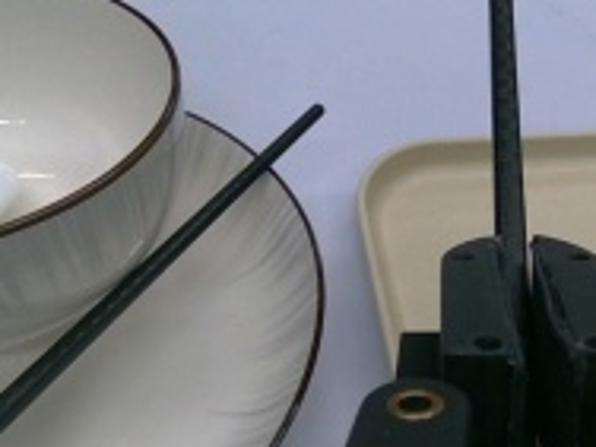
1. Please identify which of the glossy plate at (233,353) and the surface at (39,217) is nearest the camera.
I'd say the surface at (39,217).
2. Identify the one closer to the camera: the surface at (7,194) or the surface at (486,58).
Going with the surface at (7,194).
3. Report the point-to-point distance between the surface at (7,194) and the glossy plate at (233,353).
I get 8.1 cm.
